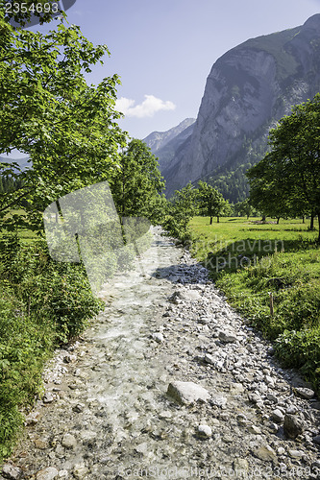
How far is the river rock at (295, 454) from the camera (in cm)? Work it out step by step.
Edge pixels: (288, 453), (304, 454)
Physical size ≈ 31.7 cm
Size in pixels = √((304 - 288)² + (454 - 453)²) = 16 px
Focal length ≈ 240 px
Depth = focal length × physical size / size in pixels = 240 × 31.7 / 16 = 475.5 cm
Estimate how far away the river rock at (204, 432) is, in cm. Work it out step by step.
Edge pixels: (196, 431), (212, 431)
Physical size ≈ 33.2 cm
Size in pixels = 212 - 196 = 16 px
Depth = focal length × physical size / size in pixels = 240 × 33.2 / 16 = 498.0 cm
